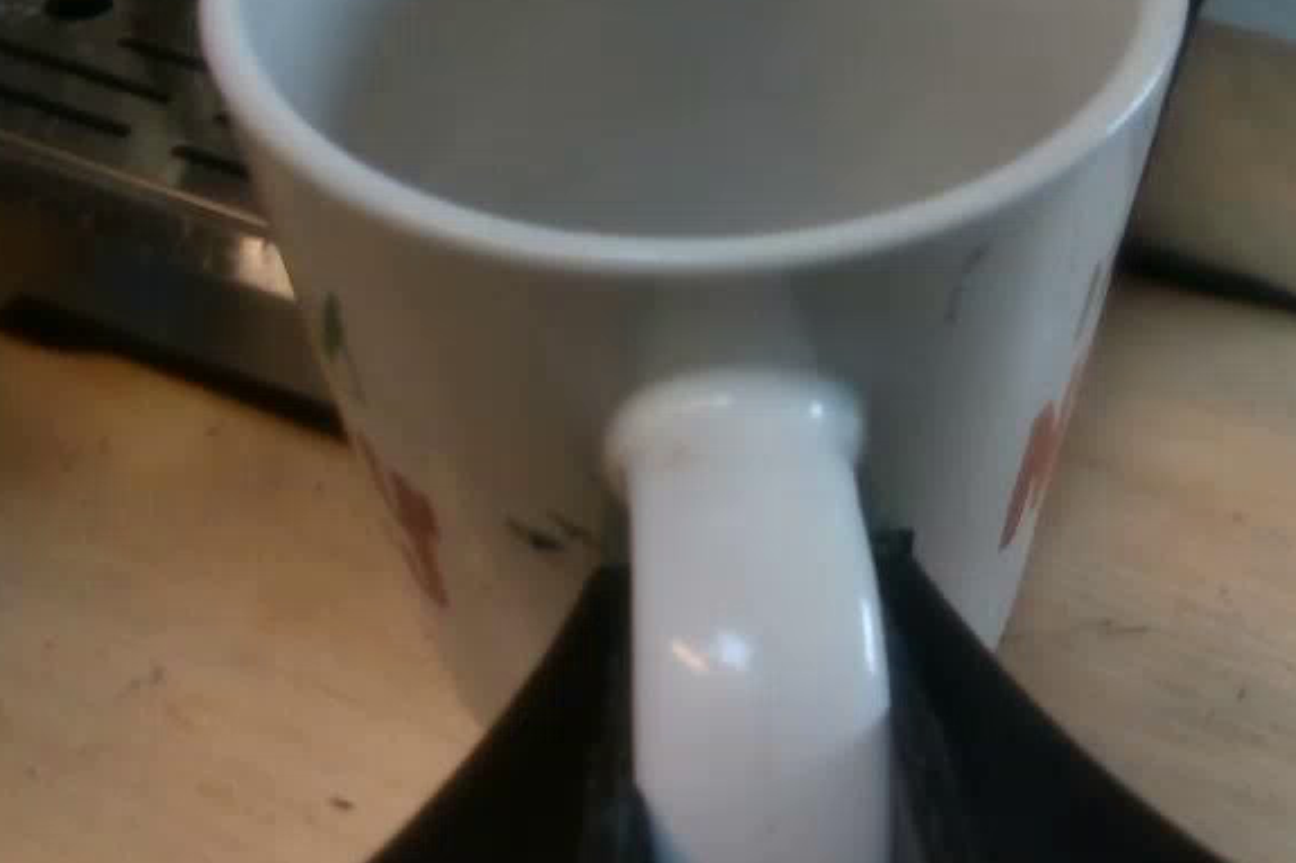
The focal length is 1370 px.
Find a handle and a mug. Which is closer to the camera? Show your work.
Handle: pixel (762, 683), depth ≈ 8.0 cm
Mug: pixel (696, 143), depth ≈ 17.1 cm
Comparison: 8.0 < 17.1
Answer: handle
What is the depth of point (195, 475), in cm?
33.7
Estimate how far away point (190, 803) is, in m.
0.275
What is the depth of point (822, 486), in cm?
9.2
